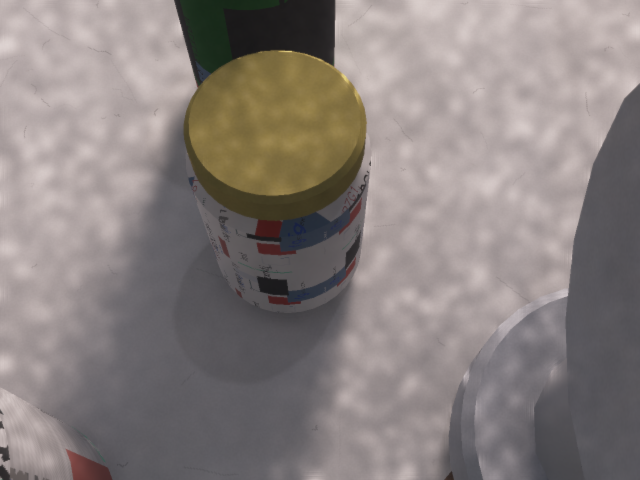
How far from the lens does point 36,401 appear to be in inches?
11.37

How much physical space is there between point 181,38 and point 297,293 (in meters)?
0.17

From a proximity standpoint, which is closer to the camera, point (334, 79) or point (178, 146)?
point (334, 79)

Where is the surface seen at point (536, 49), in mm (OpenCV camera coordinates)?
(111, -98, 362)

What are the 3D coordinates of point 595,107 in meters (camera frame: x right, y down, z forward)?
(0.135, -0.065, 0.347)

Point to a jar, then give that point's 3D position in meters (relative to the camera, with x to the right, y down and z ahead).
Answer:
[280,176], at (-0.012, -0.019, 0.215)

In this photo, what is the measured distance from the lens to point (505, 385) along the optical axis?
0.836ft

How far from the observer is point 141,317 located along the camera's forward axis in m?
0.30

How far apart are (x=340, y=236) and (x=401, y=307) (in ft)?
0.23

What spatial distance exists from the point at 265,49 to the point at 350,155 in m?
0.09

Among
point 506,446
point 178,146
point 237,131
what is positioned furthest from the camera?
point 178,146

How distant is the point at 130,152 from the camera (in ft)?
1.11

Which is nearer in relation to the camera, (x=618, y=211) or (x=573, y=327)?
(x=618, y=211)

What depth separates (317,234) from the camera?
234 mm

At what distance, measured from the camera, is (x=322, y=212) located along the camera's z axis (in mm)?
229

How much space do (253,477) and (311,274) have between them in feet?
0.28

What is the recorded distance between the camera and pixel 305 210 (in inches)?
8.69

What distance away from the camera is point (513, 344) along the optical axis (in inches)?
10.28
